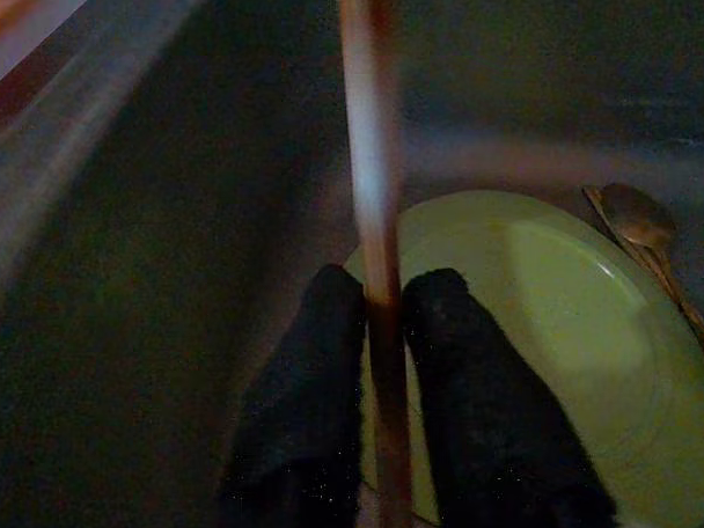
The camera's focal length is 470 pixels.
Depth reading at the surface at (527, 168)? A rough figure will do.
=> 33 centimetres
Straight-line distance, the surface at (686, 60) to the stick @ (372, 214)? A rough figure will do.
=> 30 centimetres
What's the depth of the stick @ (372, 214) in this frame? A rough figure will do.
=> 9 centimetres
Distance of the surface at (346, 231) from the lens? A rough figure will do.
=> 31 centimetres
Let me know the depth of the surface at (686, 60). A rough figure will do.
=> 28 centimetres
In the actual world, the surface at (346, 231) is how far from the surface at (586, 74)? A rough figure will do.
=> 19 centimetres
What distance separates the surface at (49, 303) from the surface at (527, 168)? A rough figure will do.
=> 30 centimetres
